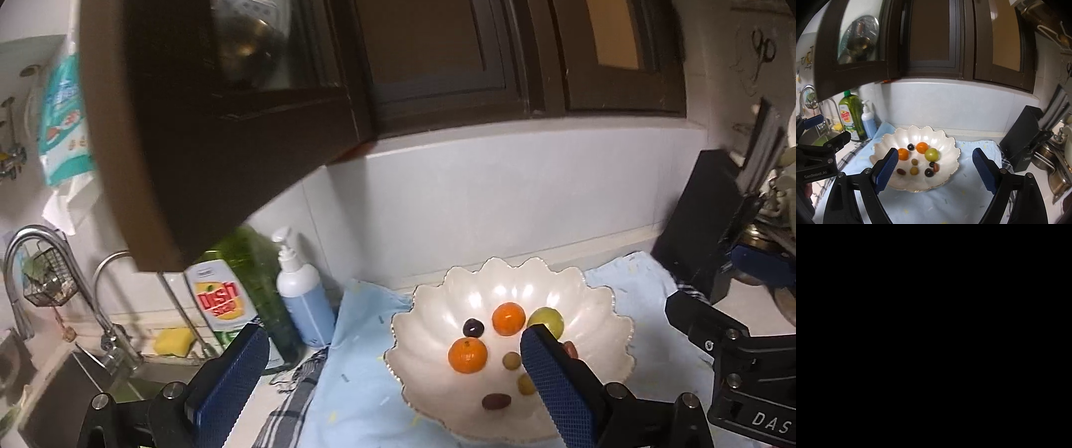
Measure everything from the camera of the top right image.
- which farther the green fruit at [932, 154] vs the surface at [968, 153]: The surface at [968, 153].
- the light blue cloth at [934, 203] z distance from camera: 21.1 centimetres.
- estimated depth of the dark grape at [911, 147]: 38.1 centimetres.
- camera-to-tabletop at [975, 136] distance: 42.8 centimetres.
